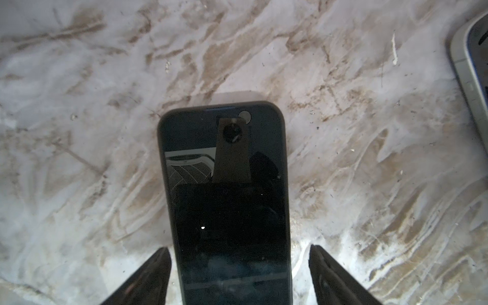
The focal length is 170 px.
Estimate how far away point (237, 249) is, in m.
0.110
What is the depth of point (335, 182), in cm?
11.9
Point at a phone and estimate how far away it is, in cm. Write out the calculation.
Position in the image: (222, 146)
Opposite edges: (169, 211), (288, 201)
Apparent span = sqrt((288 - 169)^2 + (211 - 201)^2) = 119 px
Real span: about 7.4 cm
Distance = focal length * real span / apparent span = 170 * 7.4 / 119 = 10.6 cm
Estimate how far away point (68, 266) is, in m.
0.115
